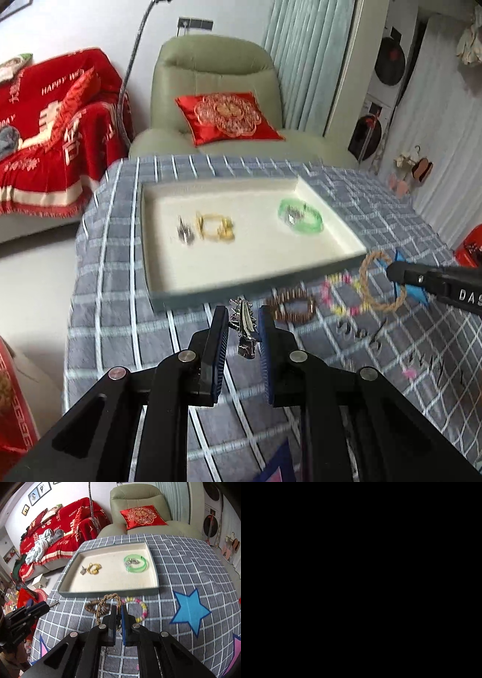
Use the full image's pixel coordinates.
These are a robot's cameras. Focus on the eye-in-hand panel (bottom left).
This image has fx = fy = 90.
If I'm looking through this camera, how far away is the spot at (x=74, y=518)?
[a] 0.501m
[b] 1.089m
[b] 1.089m
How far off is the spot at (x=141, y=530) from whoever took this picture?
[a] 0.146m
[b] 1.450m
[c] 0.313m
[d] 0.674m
[d] 0.674m
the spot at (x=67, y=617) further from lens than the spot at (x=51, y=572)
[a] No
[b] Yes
[a] No
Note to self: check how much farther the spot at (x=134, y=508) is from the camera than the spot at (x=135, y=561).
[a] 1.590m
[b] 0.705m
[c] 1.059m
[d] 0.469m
[d] 0.469m
